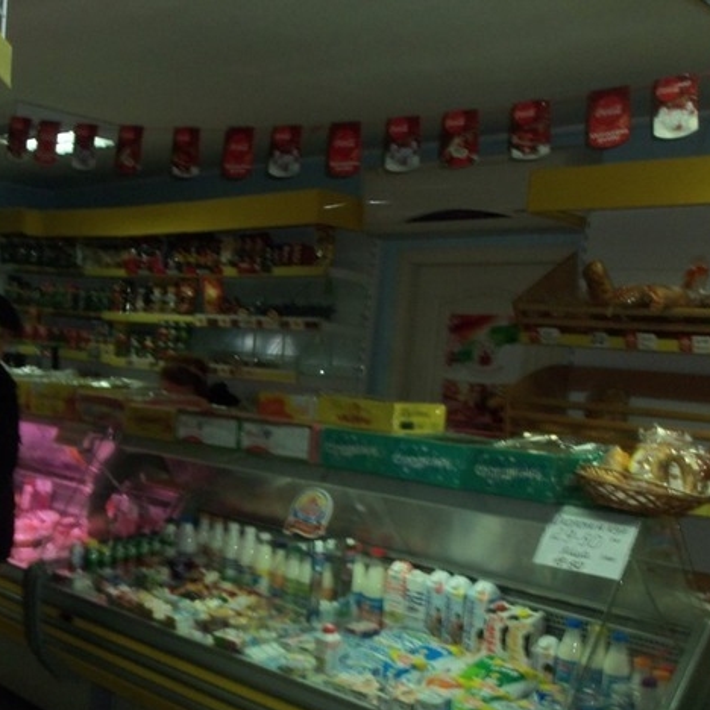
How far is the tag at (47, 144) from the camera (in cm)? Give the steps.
Edges: (48, 120), (44, 164)
True size: about 15.2 cm
Size in pixels = sqrt((48 - 44)^2 + (164 - 120)^2) = 44 px
Focal length: about 1020 px
Depth = focal length * true size / size in pixels = 1020 * 15.2 / 44 = 352.4 cm
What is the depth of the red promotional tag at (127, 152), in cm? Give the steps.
Edges: (131, 125), (126, 174)
True size: about 16.3 cm
Size in pixels = sqrt((131 - 126)^2 + (174 - 125)^2) = 49 px
Depth = focal length * true size / size in pixels = 1020 * 16.3 / 49 = 339.3 cm
